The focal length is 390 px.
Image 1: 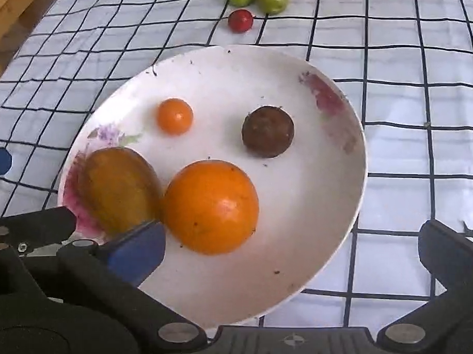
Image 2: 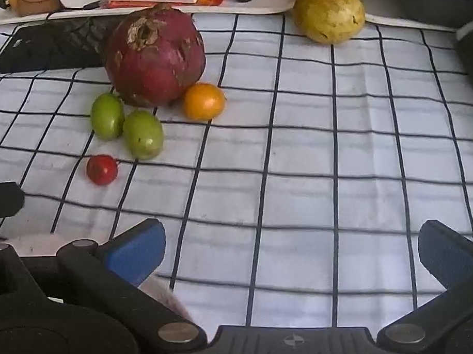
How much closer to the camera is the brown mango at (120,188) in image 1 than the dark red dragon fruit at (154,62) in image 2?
3.7 centimeters
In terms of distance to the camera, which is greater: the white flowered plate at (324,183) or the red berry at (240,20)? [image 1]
the red berry
